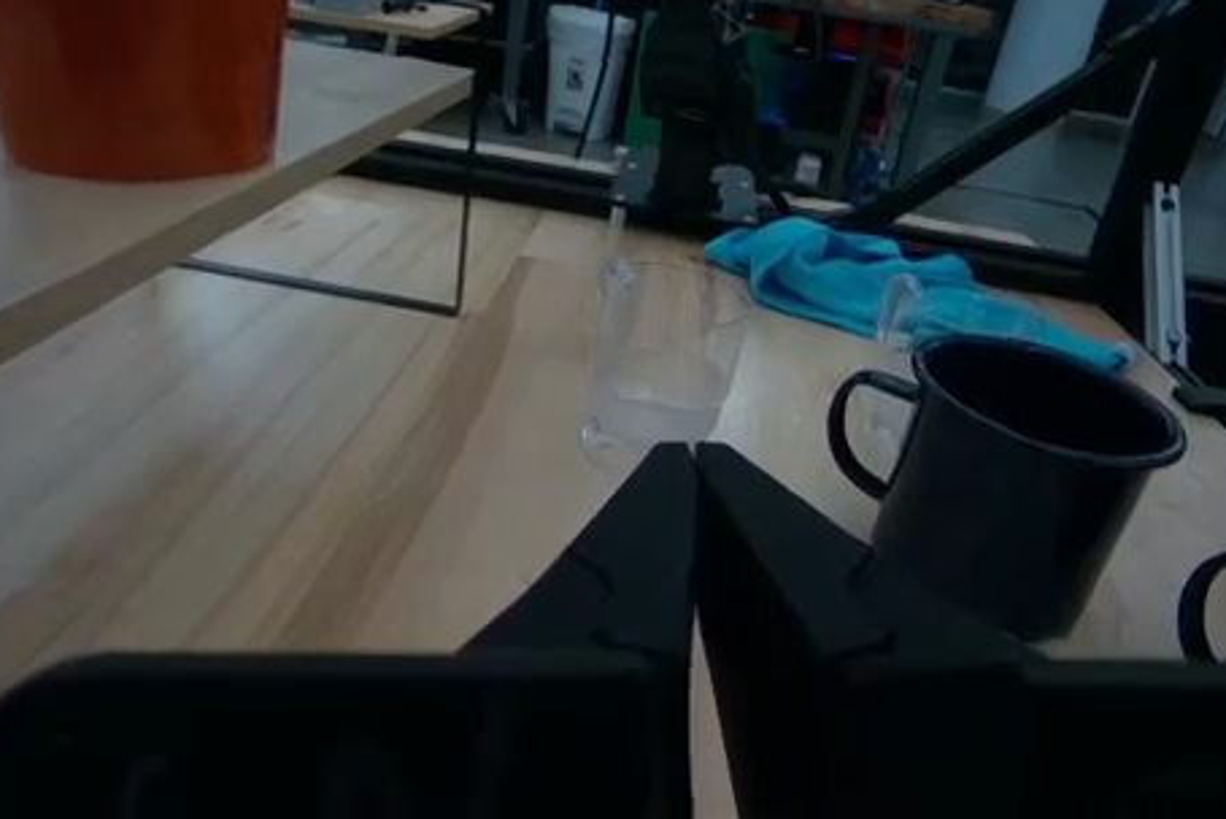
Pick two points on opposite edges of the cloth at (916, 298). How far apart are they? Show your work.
Real size: about 31.6 cm
Edge pixels: (710, 243), (1130, 356)
Size in pixels = sqrt((1130 - 710)^2 + (356 - 243)^2) = 435 px
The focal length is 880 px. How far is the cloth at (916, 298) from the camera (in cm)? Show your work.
Distance = focal length * real size / size in pixels = 880 * 31.6 / 435 = 63.9 cm
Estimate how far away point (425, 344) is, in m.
0.501
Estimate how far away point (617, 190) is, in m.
0.762
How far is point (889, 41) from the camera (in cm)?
350.3
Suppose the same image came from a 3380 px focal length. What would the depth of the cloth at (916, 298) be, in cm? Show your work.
Distance = focal length * real size / size in pixels = 3380 * 31.6 / 435 = 245.5 cm
